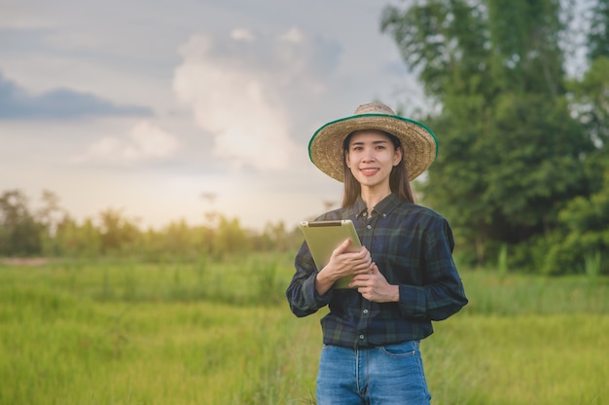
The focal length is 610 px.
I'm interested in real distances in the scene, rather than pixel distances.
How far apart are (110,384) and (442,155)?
788 inches

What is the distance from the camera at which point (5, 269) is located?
52.3 ft

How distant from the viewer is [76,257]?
2122 cm

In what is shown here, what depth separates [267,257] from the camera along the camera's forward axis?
11227mm

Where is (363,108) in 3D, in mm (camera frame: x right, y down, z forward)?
(240, -382, 2490)

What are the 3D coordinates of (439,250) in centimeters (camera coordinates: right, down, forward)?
(50, 18, 228)

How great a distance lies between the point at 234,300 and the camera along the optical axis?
9938 millimetres

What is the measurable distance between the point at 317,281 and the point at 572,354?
5285mm

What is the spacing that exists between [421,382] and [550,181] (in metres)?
20.2

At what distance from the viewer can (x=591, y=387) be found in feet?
16.3

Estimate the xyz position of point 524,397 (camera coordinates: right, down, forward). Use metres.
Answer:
(1.75, 1.55, 4.85)

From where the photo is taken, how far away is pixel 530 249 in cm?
2269

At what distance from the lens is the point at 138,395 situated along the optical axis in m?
4.22

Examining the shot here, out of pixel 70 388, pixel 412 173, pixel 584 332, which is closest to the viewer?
pixel 412 173

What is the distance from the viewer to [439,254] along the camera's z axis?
229cm

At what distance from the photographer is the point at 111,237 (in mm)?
28344

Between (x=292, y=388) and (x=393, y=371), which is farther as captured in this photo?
(x=292, y=388)

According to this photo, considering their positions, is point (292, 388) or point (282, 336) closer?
point (292, 388)

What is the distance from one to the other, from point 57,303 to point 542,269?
58.0 ft

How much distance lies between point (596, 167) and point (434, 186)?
5790mm

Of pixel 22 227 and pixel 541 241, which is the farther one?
pixel 22 227

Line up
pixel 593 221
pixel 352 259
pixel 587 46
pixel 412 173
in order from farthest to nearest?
1. pixel 587 46
2. pixel 593 221
3. pixel 412 173
4. pixel 352 259

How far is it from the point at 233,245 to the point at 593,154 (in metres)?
14.7
